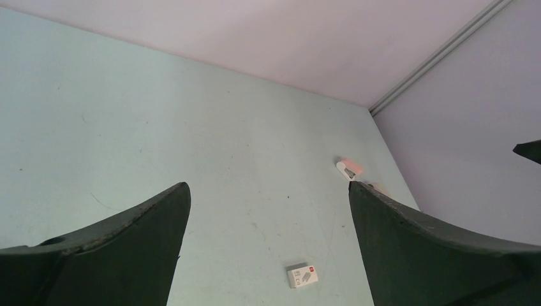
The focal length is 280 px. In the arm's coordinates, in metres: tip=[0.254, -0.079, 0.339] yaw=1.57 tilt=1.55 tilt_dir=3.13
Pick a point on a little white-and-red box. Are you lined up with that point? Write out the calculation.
Little white-and-red box: at (303, 275)
Spot straight below the gripper: (153, 296)
Error right in the image ~ 0.252 m
Error up in the image ~ 0.055 m
Image right, in the arm's axes = (cos(yaw), sin(yaw)) = (cos(1.57), sin(1.57)) = (0.001, 1.000)
Image up, in the arm's axes = (-sin(yaw), cos(yaw)) = (-1.000, 0.001)
Move = error right * image right + error up * image up = 0.252 * (0.001, 1.000) + 0.055 * (-1.000, 0.001) = (-0.055, 0.252) m
New position = tip + move = (0.254, -0.079) + (-0.055, 0.252) = (0.199, 0.173) m
Distance to move = sqrt((-0.055)**2 + 0.252**2) = 0.258 m
Lined up (within 0.02 m)? 0.258 >= 0.02, so no
